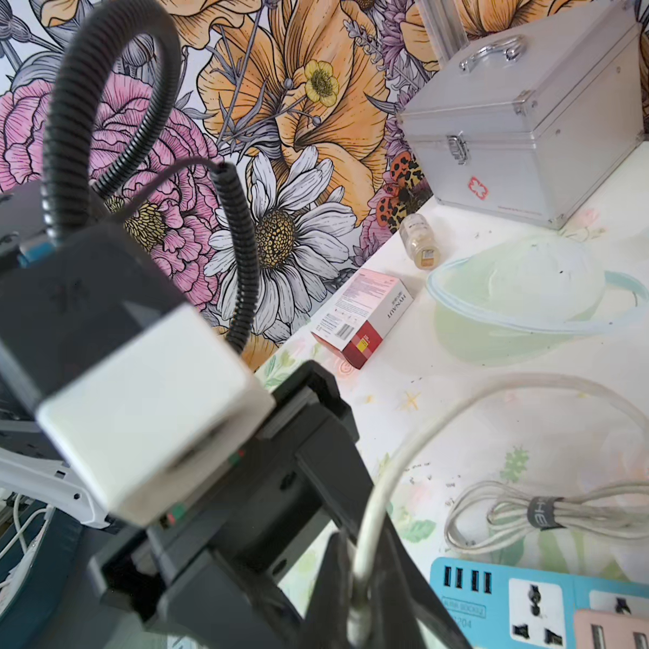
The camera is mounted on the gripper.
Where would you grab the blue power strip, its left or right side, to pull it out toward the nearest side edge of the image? Right.
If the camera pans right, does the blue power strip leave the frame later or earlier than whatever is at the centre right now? Later.
